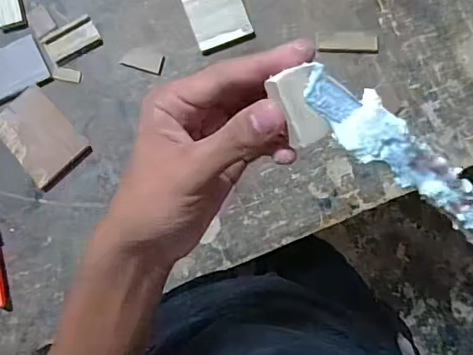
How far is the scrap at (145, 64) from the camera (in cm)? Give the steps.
Endpoints: (123, 56), (163, 67)
Actual size: about 6.3 cm
Size in pixels = sqrt((163 - 123)^2 + (67 - 56)^2) = 41 px
Focal length: about 440 px
Distance from the camera = focal length * actual size / size in pixels = 440 * 6.3 / 41 = 67.6 cm
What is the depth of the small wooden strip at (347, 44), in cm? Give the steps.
Endpoints: (316, 42), (378, 43)
Actual size: about 9.3 cm
Size in pixels = sqrt((378 - 316)^2 + (43 - 42)^2) = 62 px
Distance from the camera = focal length * actual size / size in pixels = 440 * 9.3 / 62 = 66.0 cm
